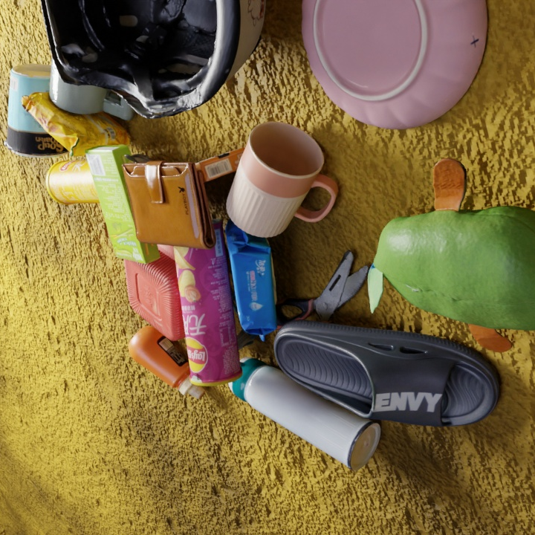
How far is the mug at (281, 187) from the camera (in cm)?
76.1
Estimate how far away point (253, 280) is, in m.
0.823
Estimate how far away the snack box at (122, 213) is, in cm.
90.9
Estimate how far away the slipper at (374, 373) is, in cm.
76.2
